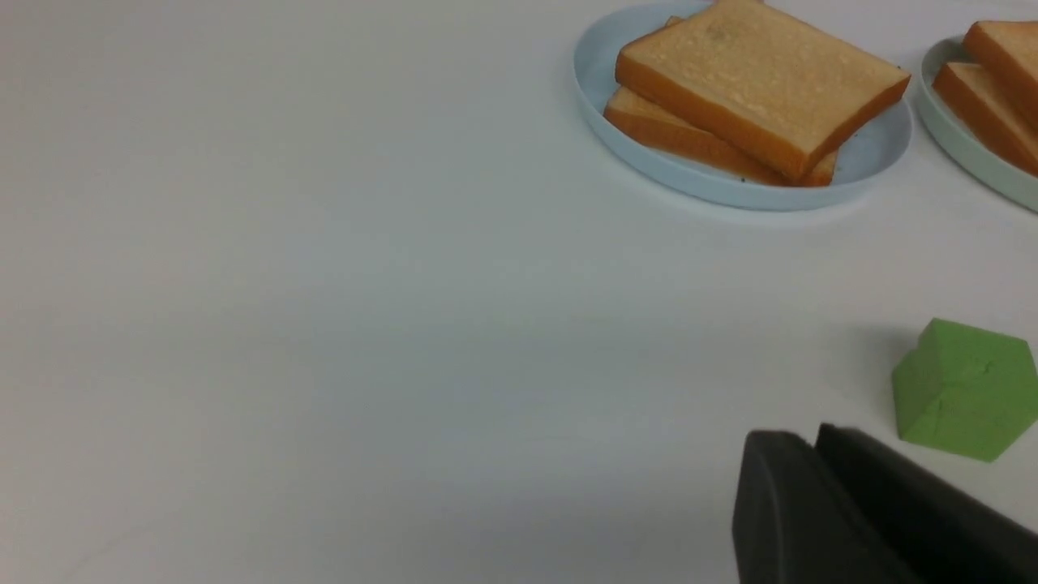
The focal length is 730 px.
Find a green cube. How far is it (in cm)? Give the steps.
Location: (961, 390)
Endpoints: (950, 452), (982, 329)
Span in the image = sqrt((982 - 950)**2 + (452 - 329)**2) = 127 px
True span ~ 4.6 cm
Distance = focal length * true span / span in the image = 730 * 4.6 / 127 = 26.4 cm
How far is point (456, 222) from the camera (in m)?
0.330
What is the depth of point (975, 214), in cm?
37.5
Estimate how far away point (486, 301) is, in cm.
29.8
